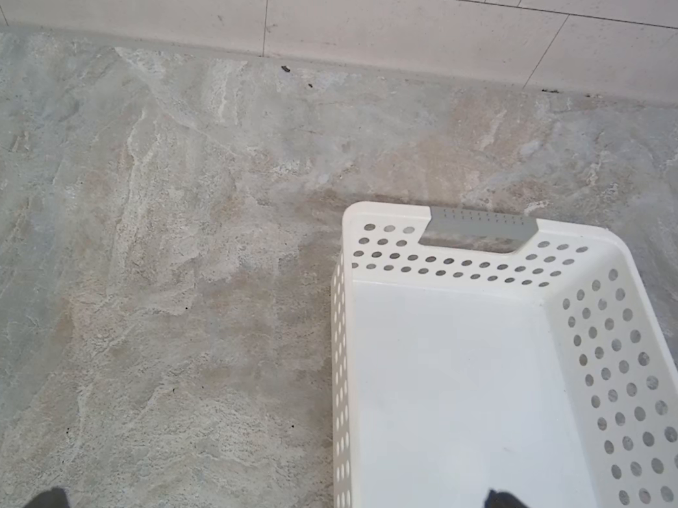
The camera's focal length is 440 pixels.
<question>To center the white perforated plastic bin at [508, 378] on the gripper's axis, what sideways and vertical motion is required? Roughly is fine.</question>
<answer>It's 17 centimeters to the right and 15 centimeters down in the gripper's frame.</answer>
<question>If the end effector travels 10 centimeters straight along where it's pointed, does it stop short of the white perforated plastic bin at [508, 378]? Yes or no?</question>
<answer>yes</answer>
